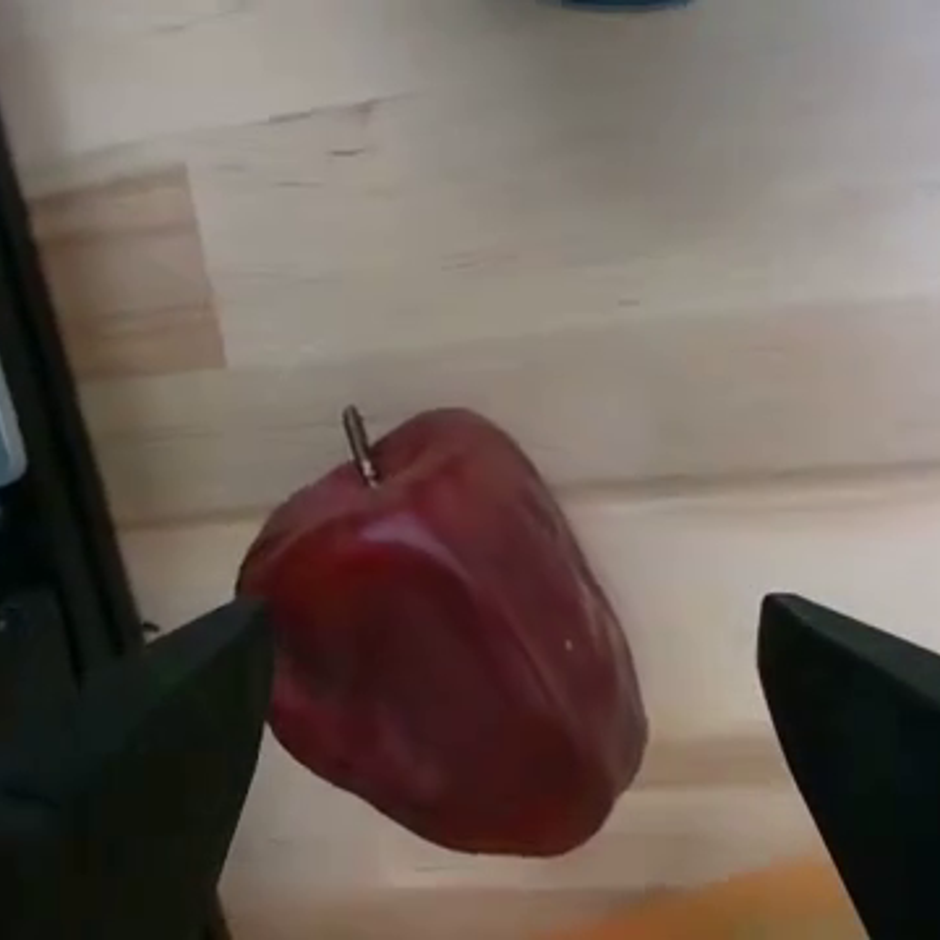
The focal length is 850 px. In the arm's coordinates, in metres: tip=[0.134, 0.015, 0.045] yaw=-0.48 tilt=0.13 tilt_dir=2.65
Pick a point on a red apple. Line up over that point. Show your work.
Red apple: pixel (450, 627)
Going straight down, the gripper lands at: (531, 523)
Gap right in the image: about -0.011 m
Gap up in the image: about -0.010 m
Image right, in the arm's axes = (cos(yaw), sin(yaw)) = (cos(-0.48), sin(-0.48)) = (0.887, -0.462)
Image up, in the arm's axes = (-sin(yaw), cos(yaw)) = (0.462, 0.887)
Move = gap right * image right + gap up * image up = -0.011 * (0.887, -0.462) + (-0.010) * (0.462, 0.887) = (-0.014, -0.004) m
Target = tip + move = (0.134, 0.015) + (-0.014, -0.004) = (0.120, 0.011) m
Length of the move = sqrt((-0.014)^2 + (-0.004)^2) = 0.015 m
Lined up before moving (within 0.02 m)? 0.015 < 0.02, so yes
